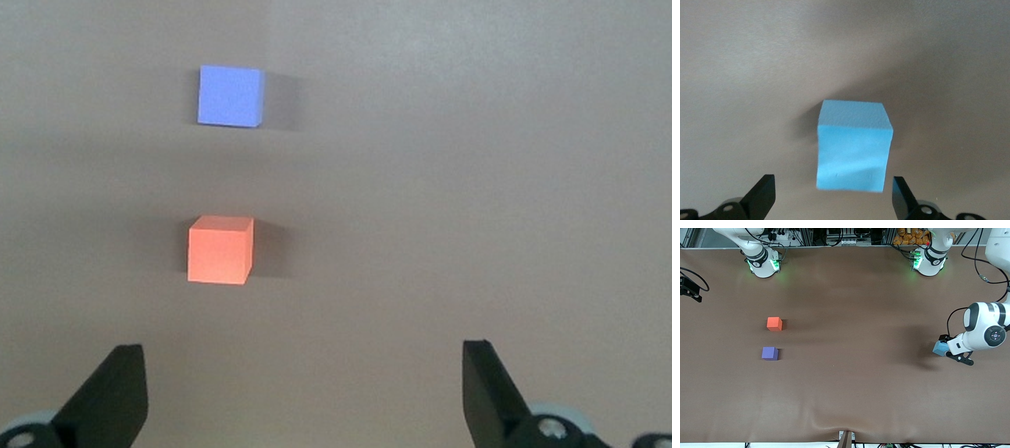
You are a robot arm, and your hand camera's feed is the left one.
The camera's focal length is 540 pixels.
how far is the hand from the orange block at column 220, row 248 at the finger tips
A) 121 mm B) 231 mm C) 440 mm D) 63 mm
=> C)
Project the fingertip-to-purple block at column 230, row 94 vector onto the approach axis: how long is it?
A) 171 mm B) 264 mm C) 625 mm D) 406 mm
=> D)
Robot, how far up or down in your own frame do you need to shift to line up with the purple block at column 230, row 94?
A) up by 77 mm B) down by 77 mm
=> A)
